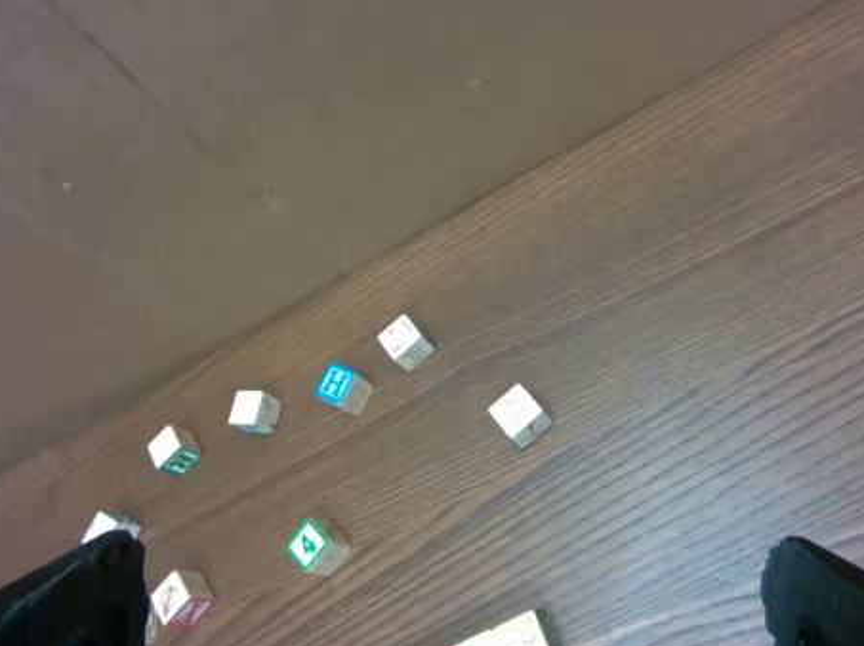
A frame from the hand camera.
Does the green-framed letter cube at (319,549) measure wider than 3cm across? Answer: yes
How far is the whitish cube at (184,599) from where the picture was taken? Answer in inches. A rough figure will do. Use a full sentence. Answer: The z-distance from the camera to the whitish cube at (184,599) is 19in.
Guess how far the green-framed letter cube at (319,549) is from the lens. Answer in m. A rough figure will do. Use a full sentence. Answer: The range from the camera to the green-framed letter cube at (319,549) is 0.45m.
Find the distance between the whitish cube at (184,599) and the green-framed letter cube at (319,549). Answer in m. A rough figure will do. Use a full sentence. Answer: The real-world distance between the whitish cube at (184,599) and the green-framed letter cube at (319,549) is approximately 0.13m.
